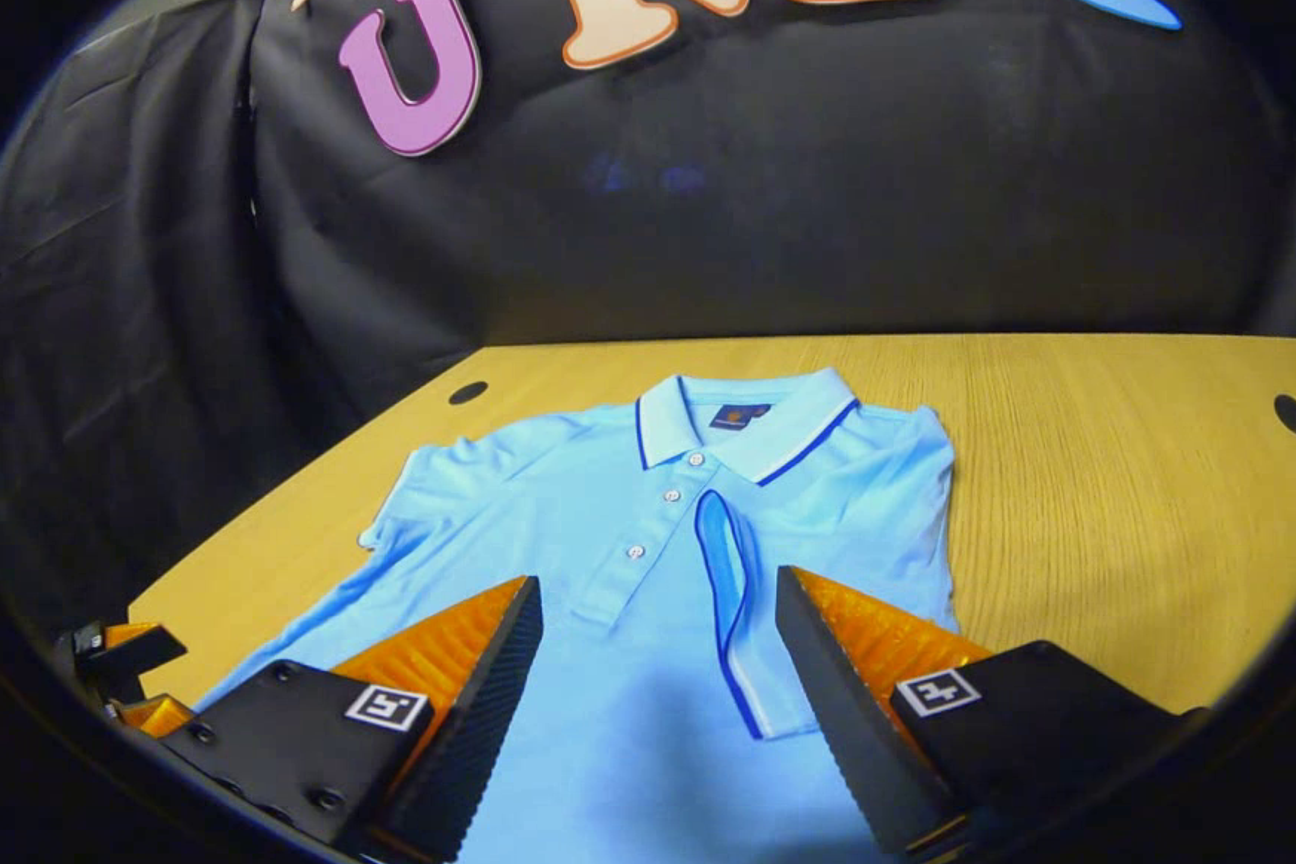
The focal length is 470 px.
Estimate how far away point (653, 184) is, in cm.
42.1
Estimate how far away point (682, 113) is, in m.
0.364
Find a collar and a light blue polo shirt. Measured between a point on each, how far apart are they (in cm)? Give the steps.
Collar: at (811, 398), depth ~ 34.9 cm
Light blue polo shirt: at (527, 502), depth ~ 32.0 cm
Difference across the image ~ 22.7 cm
Depth difference = 34.9 - 32.0 = 2.9 cm
Distance = sqrt(difference across the image**2 + depth difference**2) = sqrt(22.7**2 + 2.9**2) = 22.9 cm
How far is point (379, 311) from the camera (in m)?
0.705
